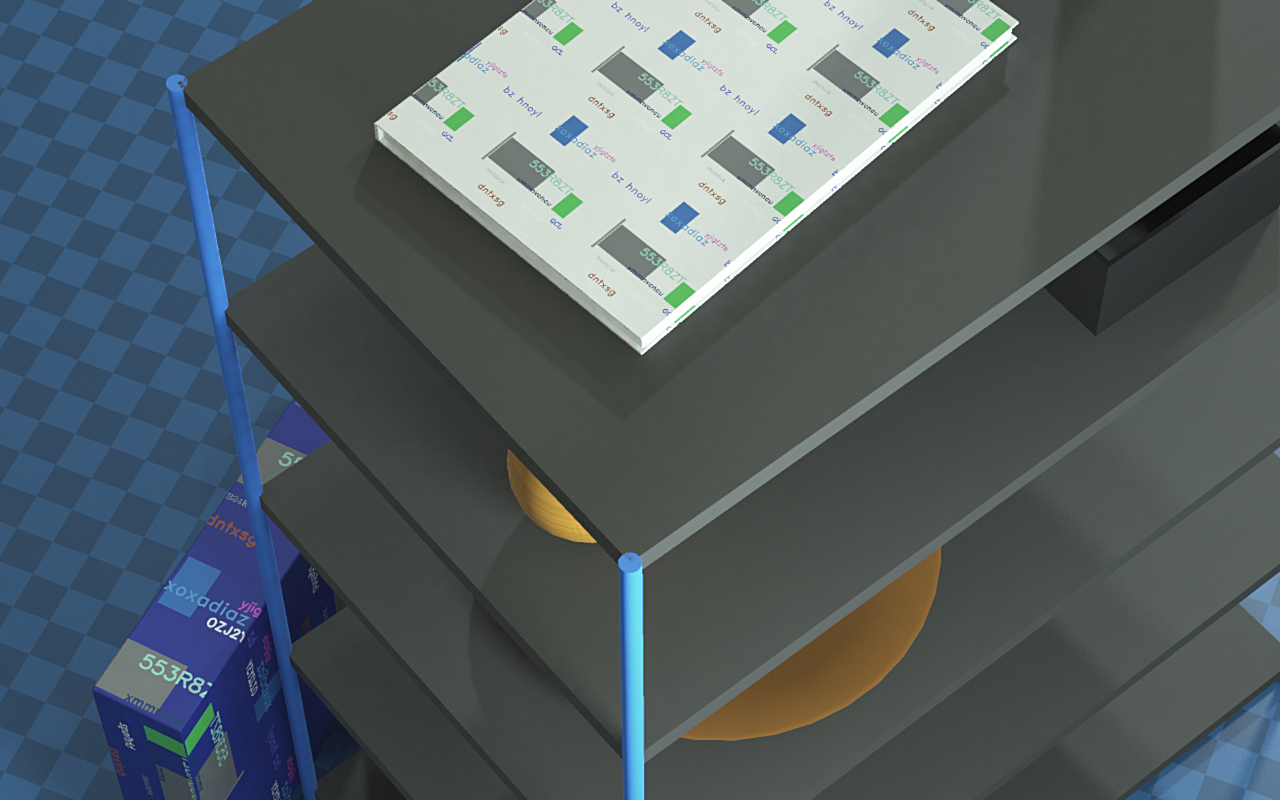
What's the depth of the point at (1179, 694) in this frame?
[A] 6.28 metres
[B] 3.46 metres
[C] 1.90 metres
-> C
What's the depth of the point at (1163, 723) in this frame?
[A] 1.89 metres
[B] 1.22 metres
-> A
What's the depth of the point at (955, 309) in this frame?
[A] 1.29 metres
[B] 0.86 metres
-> A
